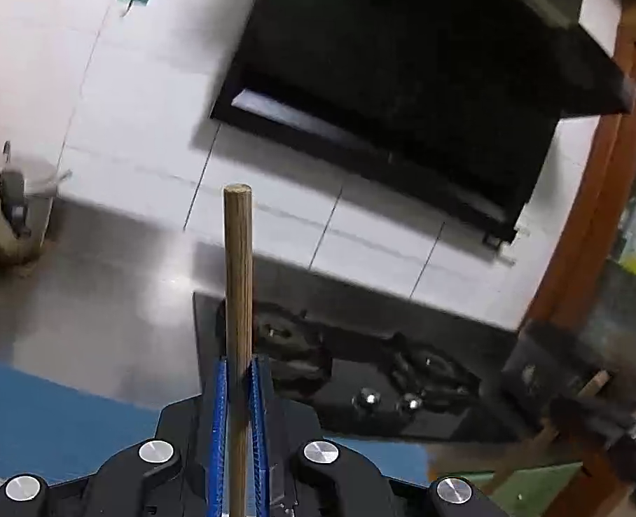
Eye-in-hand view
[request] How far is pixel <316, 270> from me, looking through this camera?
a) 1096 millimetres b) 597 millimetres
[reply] a
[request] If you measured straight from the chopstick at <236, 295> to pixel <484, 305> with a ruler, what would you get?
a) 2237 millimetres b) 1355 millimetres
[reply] b
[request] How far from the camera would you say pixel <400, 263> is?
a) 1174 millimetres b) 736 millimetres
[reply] a
